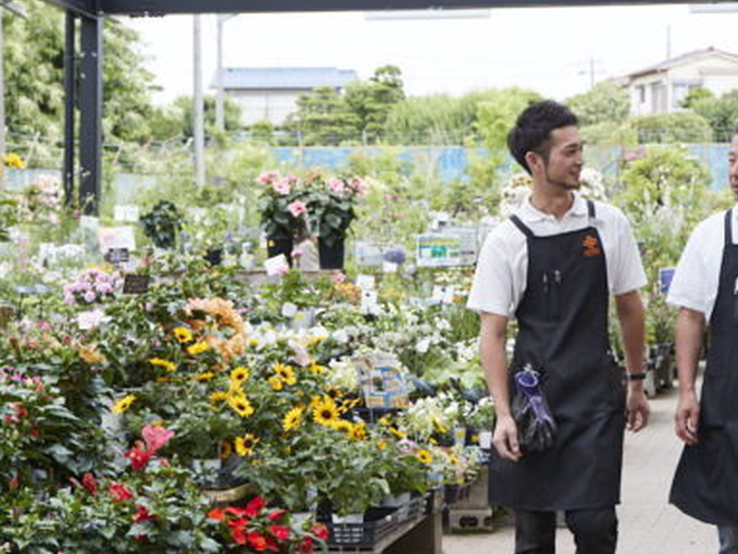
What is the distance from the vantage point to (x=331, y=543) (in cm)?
556

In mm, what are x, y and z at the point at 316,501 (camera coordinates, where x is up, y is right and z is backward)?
(-769, -182, -5591)

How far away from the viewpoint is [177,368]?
19.4 ft

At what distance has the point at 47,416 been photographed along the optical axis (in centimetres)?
458

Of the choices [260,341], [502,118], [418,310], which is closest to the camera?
[260,341]

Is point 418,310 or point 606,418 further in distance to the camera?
point 418,310

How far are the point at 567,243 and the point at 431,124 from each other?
4146 centimetres

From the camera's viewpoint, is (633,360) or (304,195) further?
(304,195)

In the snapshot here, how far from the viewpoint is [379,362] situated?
7146 millimetres

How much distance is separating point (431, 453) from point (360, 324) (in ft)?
5.99

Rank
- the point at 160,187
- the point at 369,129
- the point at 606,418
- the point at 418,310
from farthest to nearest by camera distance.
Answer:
the point at 369,129 > the point at 160,187 > the point at 418,310 > the point at 606,418

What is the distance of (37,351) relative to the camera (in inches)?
202

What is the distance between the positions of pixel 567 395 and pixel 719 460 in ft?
1.47

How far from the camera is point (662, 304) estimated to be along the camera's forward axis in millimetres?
13763

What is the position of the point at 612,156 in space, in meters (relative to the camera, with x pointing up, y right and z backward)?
(2.08, 4.20, -28.36)

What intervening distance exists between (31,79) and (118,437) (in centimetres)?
2611

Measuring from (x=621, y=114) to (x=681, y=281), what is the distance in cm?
4732

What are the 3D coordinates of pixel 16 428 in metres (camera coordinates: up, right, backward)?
(-0.41, -0.96, -4.41)

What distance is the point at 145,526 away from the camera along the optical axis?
4.05 meters

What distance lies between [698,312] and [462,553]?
2.80 metres

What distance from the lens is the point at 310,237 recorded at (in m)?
10.4

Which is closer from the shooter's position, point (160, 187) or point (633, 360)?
point (633, 360)

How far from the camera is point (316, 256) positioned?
10.4 m
